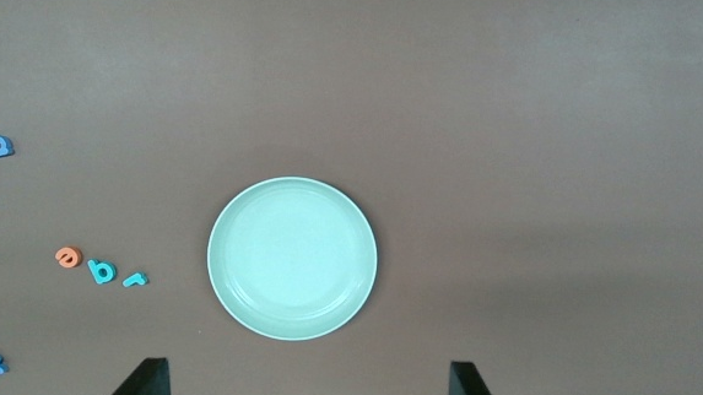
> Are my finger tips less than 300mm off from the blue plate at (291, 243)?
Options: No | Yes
No
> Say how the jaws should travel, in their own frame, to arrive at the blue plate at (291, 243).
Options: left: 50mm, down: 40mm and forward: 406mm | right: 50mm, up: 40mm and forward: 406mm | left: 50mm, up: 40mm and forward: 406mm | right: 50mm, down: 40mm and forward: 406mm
left: 50mm, down: 40mm and forward: 406mm
